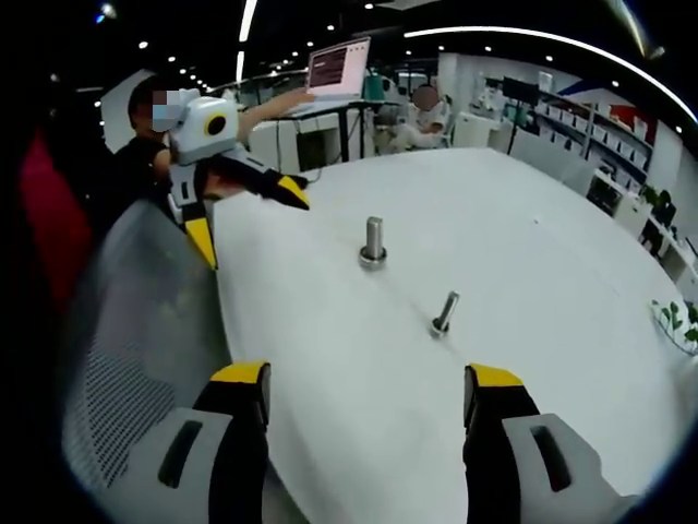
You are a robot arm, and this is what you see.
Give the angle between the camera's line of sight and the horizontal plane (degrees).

42°

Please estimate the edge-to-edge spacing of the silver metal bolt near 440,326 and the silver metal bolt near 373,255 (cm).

10 centimetres

